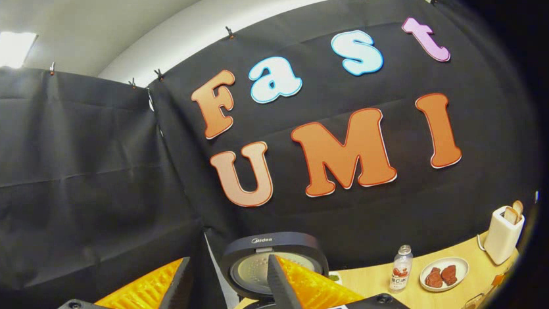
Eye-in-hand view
Q: From where the camera is, is the point at (114, 135) the more distant one compared to the point at (229, 8)? Reply YES or NO.
A: NO
Q: From where the camera is, is the point at (164, 255) the more distant one compared to the point at (367, 277)? Reply YES or NO.
A: YES
Q: From where the camera is, is the point at (143, 296) the more distant one compared to the point at (88, 247)? Reply YES or NO.
A: NO
Q: Now find how far the point at (229, 8) is from the point at (114, 135).
A: Straight line: 48.2 inches.
Q: Please give distance of the point at (164, 255) from the point at (367, 277).
A: Estimated: 35.5 inches.
Q: What's the as-the-crow-flies distance from the point at (143, 296) to the point at (68, 271)?
A: It's about 27.9 inches.
